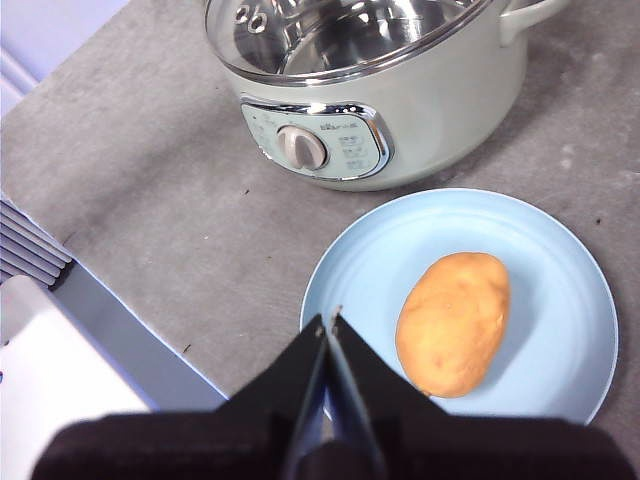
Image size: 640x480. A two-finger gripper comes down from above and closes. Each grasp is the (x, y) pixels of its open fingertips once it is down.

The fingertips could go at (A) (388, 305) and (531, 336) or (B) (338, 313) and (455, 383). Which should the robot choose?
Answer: A

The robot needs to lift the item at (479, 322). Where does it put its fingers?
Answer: [[397, 295], [519, 354]]

